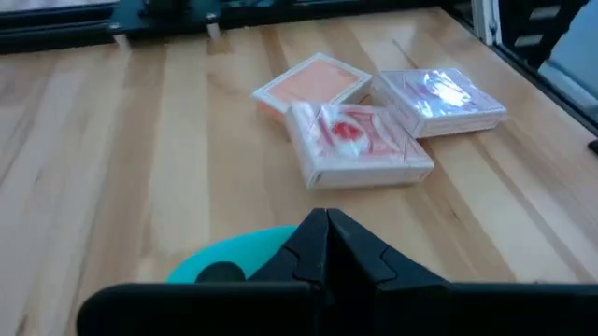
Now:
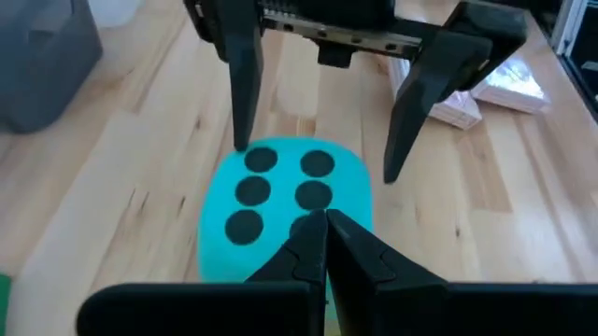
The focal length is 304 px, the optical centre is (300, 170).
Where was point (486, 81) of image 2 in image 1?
[420, 116]
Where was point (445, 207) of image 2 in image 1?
hidden
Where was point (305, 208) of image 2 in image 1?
out of view
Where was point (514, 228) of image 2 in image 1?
hidden
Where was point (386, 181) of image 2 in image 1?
moved
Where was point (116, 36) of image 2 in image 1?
out of view
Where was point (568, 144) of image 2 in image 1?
[547, 154]
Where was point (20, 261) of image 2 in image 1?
out of view
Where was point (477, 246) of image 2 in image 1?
out of view
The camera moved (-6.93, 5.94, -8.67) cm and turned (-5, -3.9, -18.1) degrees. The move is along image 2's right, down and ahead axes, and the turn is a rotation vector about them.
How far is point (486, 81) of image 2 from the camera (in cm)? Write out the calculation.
In image 1: (420, 116)
Lens distortion: small
With the camera's turn undone = (420, 116) rotated by (5, 3.9, 18.1) degrees = (462, 132)
Disparity in y = 132 − 81 = 51 px
Pixels from centre = 132 − 170 = -38 px
Depth = (focal length × move down − pixels from centre × move ahead) / disparity = (304 × 5.94 − (-38) × (-8.67)) / 51 = (1805.76 − 329.46) / 51 = 1476.3 / 51 = 28.9 cm
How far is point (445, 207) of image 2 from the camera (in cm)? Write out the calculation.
In image 1: hidden, so can't triangulate
Depth ≈ 25.1 cm
